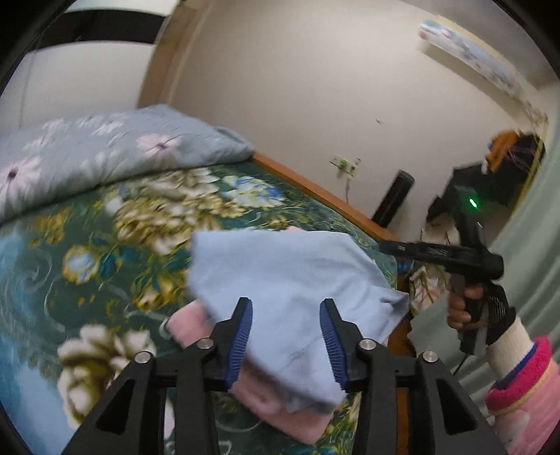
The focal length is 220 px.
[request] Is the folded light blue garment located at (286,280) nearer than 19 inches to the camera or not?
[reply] Yes
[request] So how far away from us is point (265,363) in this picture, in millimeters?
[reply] That's 146 millimeters.
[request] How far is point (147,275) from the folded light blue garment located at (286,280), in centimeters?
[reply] It's about 21.6 centimeters.
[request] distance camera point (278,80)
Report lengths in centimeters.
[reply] I'd estimate 165.4 centimeters.
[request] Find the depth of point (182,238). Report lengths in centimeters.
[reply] About 36.1 centimeters from the camera.
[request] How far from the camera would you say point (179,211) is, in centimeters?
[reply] 41.6 centimeters from the camera.
